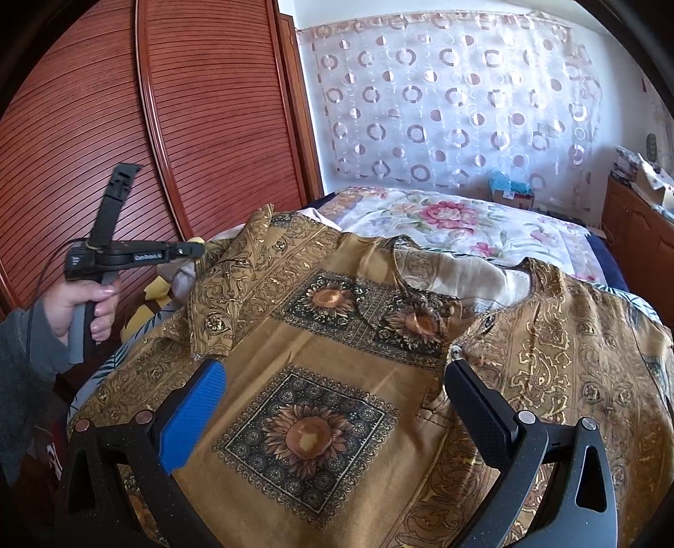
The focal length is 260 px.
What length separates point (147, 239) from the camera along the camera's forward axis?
2.227ft

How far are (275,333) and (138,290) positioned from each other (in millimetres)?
726

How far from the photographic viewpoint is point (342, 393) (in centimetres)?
18.1

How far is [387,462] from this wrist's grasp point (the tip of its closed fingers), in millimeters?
74

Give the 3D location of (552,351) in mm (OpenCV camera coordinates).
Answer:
(180, 52, 163)

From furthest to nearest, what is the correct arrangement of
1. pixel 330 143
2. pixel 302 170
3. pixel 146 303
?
1. pixel 330 143
2. pixel 302 170
3. pixel 146 303

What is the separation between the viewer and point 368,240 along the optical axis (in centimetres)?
35.2

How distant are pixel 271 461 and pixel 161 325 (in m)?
0.211

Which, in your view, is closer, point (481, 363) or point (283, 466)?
point (283, 466)

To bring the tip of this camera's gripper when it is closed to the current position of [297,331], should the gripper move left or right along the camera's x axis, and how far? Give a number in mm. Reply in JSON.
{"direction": "left", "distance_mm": 38}

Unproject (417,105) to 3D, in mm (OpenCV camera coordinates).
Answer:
(541, -1227, 1407)

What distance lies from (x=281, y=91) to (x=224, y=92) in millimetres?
323

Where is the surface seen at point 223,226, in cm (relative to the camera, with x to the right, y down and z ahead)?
(-43.0, -23.9, 92.7)

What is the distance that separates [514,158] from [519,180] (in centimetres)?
15.0

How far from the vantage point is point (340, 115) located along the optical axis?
172.5 cm

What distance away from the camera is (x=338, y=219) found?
997 millimetres

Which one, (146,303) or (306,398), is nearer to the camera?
(306,398)

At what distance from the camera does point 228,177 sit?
2.900 feet

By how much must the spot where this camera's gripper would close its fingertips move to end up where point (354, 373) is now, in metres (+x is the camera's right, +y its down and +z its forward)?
(0.013, 0.027, 0.065)

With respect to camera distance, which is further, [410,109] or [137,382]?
[410,109]

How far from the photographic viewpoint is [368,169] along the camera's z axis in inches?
74.65

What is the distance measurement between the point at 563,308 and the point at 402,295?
0.176 metres

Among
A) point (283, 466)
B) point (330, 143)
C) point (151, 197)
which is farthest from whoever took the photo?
point (330, 143)

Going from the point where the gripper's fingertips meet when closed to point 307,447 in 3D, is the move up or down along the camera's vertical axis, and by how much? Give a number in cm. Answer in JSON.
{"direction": "down", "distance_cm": 6.7}

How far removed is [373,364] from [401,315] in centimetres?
5.7

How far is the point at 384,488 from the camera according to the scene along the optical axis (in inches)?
4.72

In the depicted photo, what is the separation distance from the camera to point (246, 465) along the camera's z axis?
144 millimetres
